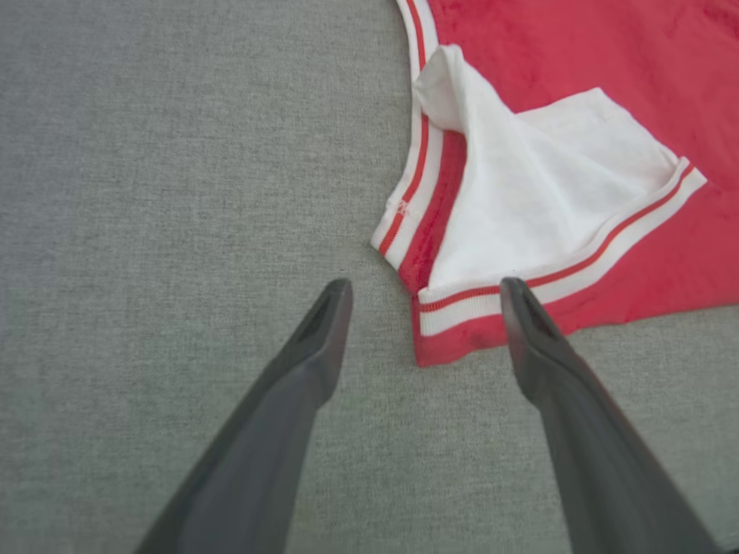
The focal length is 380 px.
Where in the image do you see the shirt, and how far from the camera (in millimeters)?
(730, 155), 184 millimeters

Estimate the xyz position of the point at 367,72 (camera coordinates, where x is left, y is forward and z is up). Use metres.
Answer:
(0.001, 0.178, 0.098)

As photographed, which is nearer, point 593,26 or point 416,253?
point 416,253

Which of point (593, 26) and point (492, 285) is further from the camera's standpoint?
point (593, 26)

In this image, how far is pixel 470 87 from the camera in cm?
14.4

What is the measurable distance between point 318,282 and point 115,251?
0.07 m

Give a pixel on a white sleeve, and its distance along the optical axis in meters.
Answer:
[545,201], 0.145 meters

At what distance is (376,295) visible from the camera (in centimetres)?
15.3

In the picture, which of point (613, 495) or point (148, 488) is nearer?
point (613, 495)

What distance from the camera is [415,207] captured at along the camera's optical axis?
5.98 inches

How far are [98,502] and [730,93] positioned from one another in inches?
14.82

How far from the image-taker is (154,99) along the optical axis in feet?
0.54

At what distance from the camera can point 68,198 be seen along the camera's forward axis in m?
0.15

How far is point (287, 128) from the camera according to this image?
167 mm

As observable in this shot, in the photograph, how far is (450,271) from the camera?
13.6 cm

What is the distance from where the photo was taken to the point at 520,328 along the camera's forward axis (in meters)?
0.08

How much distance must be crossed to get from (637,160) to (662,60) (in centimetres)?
10.2

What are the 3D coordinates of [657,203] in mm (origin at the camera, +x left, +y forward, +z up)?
(-128, 152, 33)

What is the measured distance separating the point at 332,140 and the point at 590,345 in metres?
0.15
